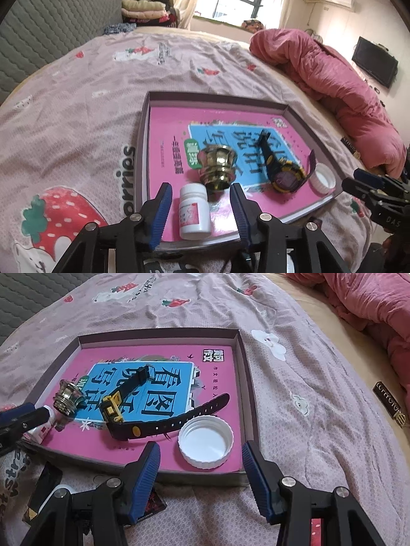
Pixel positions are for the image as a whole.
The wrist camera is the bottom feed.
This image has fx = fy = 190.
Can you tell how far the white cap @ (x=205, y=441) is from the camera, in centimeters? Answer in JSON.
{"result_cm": 17.4}
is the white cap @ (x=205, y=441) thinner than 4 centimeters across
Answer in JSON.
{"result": false}
